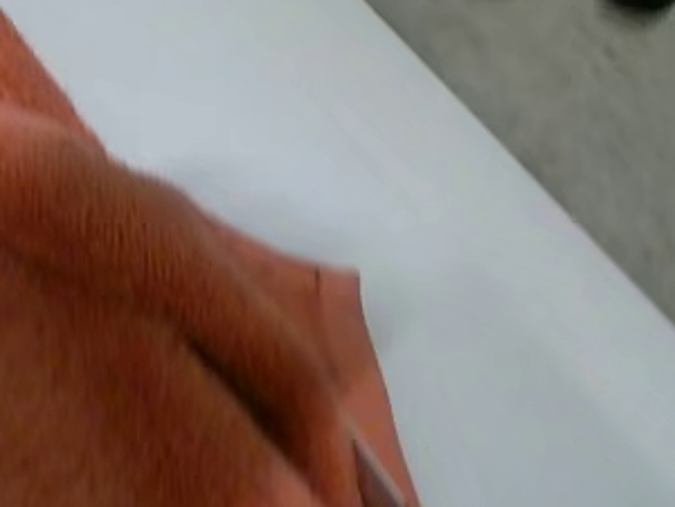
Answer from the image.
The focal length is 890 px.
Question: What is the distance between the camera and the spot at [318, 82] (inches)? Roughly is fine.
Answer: approximately 18 in

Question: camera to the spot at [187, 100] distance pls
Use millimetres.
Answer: approximately 373 mm

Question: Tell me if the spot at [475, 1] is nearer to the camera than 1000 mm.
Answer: yes

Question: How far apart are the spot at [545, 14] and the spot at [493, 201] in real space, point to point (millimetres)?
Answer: approximately 129 mm

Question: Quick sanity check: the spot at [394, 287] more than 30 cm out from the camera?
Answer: yes

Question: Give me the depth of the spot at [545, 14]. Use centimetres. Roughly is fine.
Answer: approximately 54 cm

